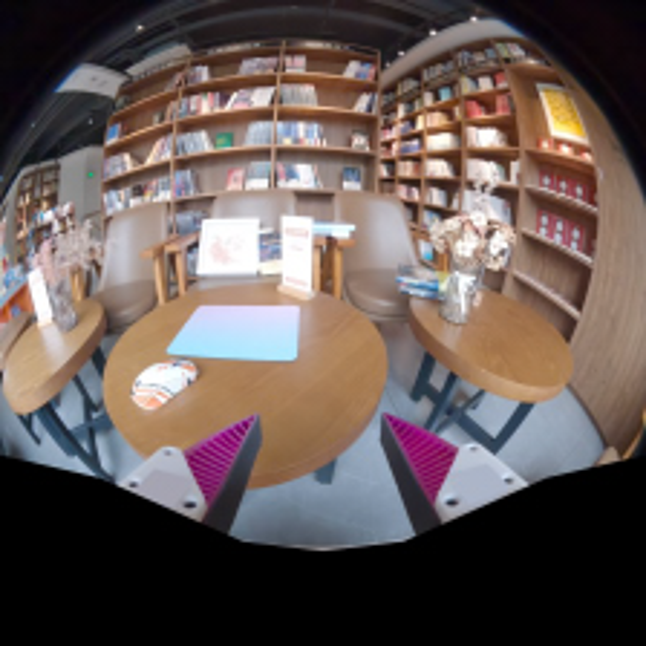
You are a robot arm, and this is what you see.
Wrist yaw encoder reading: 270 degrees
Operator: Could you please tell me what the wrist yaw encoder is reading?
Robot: The wrist yaw encoder is reading 270 degrees.
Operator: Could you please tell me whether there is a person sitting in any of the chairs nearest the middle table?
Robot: No, they are empty.
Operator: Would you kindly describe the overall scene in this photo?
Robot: The photo shows an indoor seating area with round wooden tables and brownish chairs in front of tall shelves full of books. The middle table holds a flat pink-to-blue rectangular item and a patterned white object, while dried flowers stand on the side tables. Two gripper fingers with magenta ribbed inner surfaces reach in from the bottom.
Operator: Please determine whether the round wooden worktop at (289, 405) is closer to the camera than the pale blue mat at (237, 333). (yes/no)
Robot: Yes
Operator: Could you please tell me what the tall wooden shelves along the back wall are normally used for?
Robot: They are normally used for storing and displaying books.
